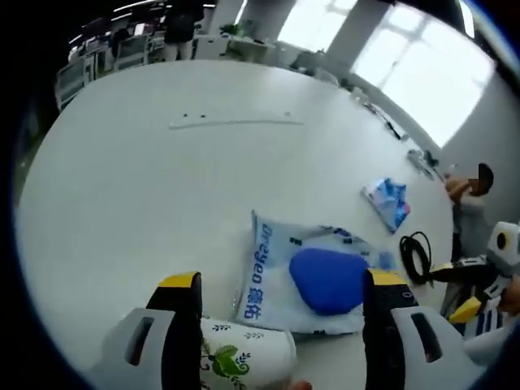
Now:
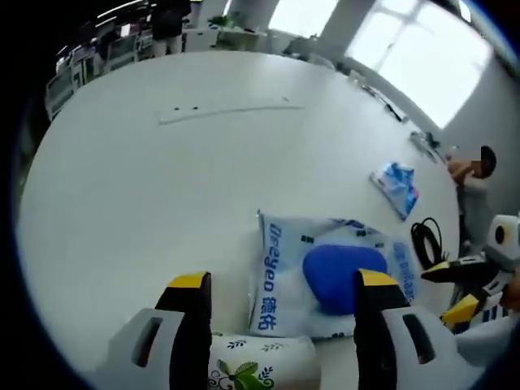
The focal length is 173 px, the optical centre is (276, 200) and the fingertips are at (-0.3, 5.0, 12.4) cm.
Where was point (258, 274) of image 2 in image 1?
[248, 267]
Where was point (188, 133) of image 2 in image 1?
[194, 139]
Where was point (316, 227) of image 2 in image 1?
[304, 231]
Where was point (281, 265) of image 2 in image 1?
[269, 261]
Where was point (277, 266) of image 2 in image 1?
[266, 261]
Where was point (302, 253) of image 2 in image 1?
[290, 253]
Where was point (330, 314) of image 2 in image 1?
[313, 311]
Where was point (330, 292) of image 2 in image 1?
[314, 291]
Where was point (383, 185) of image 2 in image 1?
[373, 199]
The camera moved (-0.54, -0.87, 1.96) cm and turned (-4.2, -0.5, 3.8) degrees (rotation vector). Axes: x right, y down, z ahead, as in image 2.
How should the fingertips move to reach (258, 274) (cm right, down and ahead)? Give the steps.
Match in image 1: (248, 267)
Lens distortion: small
Without the rotation = (248, 267) rotated by (4.2, 0.5, -3.8) degrees = (254, 254)
Disparity in y = 254 - 274 = -20 px
Pixels from centre = 254 - 200 = 54 px
Depth = (focal length * move down - pixels from centre * move ahead) / disparity = (173 * (-0.87) - 54 * 1.96) / (-20) = (-150.51 - 105.84) / (-20) = -256.35 / (-20) = 12.8 cm
Right of the camera: about -1.5 cm
Down from the camera: about 5.8 cm
Offset = (right, down, depth) - fingertips = (-1.5, 5.8, 12.8) - (-0.3, 5.0, 12.4) = (-1.2, 0.8, 0.4) cm
Between the fingers? yes
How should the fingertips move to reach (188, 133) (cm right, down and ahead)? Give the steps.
Match in image 1: (194, 139)
Lens distortion: too large to triangulate
Depth by eye: about 20.5 cm
Right of the camera: about -12.4 cm
Down from the camera: about -9.4 cm
Offset = (right, down, depth) - fingertips = (-12.4, -9.4, 20.5) - (-0.3, 5.0, 12.4) = (-12.1, -14.4, 8.1) cm
Between the fingers? no
